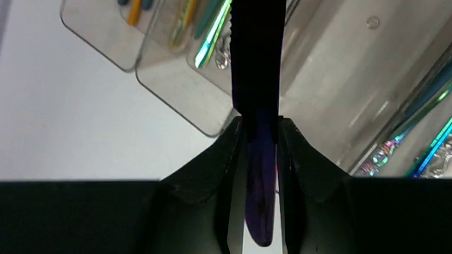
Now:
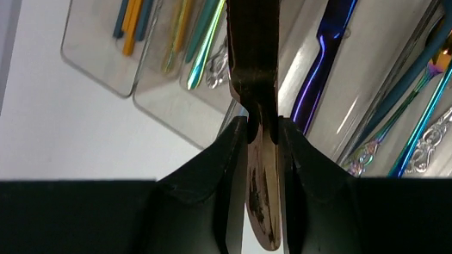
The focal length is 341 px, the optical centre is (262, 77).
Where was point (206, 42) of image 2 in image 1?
[218, 19]
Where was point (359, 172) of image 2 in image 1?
[371, 172]
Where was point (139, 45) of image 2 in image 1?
[145, 14]
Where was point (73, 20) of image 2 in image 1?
out of view
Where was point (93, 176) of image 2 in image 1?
[88, 147]
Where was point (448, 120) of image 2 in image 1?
out of view
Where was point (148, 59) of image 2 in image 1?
[155, 32]
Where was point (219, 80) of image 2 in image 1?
[229, 62]
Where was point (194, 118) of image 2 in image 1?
[198, 98]
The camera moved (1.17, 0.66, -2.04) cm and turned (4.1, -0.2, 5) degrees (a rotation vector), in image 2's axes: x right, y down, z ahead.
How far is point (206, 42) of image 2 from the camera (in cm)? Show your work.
Match in image 1: (218, 19)
Lens distortion: small
With the camera's turn undone = (218, 19) rotated by (-4.1, 0.2, -5) degrees = (216, 48)
Parallax in x = 216 − 206 = 10 px
Pixels from centre = 216 − 262 = -46 px
Depth = (focal length × move right − pixels from centre × move ahead) / parallax = (341 × 1.17 − (-46) × (-2.04)) / 10 = (398.97 − 93.84) / 10 = 305.13 / 10 = 30.5 cm
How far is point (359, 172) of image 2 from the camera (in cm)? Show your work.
Match in image 1: (371, 172)
Lens distortion: small
With the camera's turn undone = (371, 172) rotated by (-4.1, 0.2, -5) degrees = (384, 189)
Parallax in x = 384 − 359 = 25 px
Pixels from centre = 384 − 262 = 122 px
Depth = (focal length × move right − pixels from centre × move ahead) / parallax = (341 × 1.17 − 122 × (-2.04)) / 25 = (398.97 − (-248.88)) / 25 = 647.85 / 25 = 25.9 cm
